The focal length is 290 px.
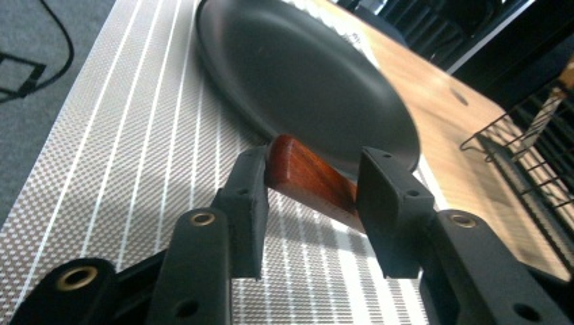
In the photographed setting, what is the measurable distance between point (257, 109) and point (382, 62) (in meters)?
0.298

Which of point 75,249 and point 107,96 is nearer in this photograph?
point 75,249

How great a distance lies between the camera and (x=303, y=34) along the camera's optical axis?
0.304 meters

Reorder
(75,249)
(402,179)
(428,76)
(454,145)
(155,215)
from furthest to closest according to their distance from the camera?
(428,76) > (454,145) > (155,215) > (75,249) > (402,179)

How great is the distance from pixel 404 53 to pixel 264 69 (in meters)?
0.384

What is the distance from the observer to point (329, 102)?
0.262m

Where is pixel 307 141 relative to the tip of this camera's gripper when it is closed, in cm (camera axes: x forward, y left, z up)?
(9.9, -0.5, 2.3)

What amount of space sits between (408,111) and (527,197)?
21.5 cm

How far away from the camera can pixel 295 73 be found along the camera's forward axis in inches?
10.29

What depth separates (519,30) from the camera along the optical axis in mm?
1334

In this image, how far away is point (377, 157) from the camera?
96 millimetres

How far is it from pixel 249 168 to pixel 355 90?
0.770 feet

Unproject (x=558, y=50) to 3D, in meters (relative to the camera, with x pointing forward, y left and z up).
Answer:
(1.264, -1.173, 0.485)

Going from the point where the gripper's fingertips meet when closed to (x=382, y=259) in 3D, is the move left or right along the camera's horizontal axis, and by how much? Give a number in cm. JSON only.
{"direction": "right", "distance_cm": 1.9}

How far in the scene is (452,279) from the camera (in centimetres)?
5.8

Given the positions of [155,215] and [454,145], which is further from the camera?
[454,145]

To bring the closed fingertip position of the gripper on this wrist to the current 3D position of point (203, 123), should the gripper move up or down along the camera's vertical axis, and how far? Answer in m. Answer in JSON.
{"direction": "up", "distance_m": 0.031}

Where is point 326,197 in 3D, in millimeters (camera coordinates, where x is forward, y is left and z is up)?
(105, -14, -12)

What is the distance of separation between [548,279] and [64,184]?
6.29 inches

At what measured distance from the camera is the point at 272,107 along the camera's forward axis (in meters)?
0.216

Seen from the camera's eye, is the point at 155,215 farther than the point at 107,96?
No

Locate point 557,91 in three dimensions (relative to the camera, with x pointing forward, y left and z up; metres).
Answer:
(0.323, -0.298, 0.079)

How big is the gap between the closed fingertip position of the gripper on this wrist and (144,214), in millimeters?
77

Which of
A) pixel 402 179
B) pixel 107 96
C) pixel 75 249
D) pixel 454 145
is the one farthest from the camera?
pixel 454 145

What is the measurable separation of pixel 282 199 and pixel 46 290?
133 millimetres

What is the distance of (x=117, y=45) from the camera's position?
0.597 ft

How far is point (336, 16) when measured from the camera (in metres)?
0.447
